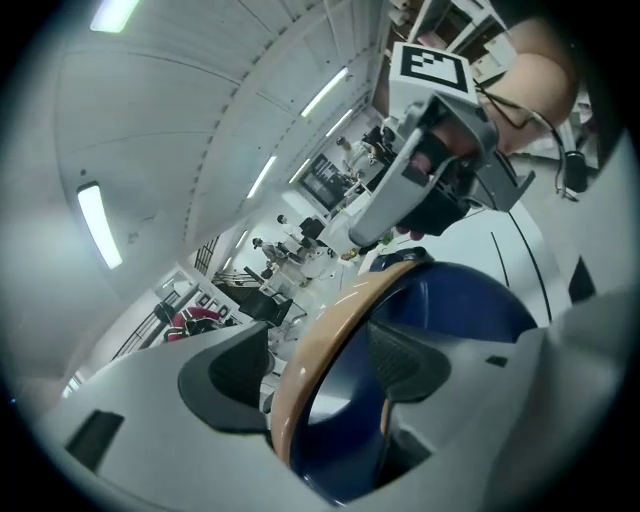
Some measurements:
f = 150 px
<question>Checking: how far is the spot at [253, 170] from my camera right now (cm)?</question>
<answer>331.9 centimeters</answer>
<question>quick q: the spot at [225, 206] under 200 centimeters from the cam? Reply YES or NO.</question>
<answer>NO</answer>
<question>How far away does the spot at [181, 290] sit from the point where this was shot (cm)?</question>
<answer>572.2 centimeters</answer>
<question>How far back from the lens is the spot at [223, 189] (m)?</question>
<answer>2.834 meters</answer>
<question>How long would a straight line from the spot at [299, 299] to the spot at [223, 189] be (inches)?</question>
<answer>115.4 inches</answer>
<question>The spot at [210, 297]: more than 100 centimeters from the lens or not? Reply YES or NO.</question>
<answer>YES</answer>
